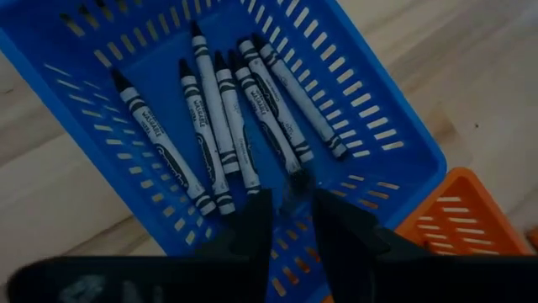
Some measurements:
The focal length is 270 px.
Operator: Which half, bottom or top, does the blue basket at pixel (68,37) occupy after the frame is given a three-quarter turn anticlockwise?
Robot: top
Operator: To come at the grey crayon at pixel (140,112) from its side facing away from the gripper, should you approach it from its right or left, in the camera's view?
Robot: left
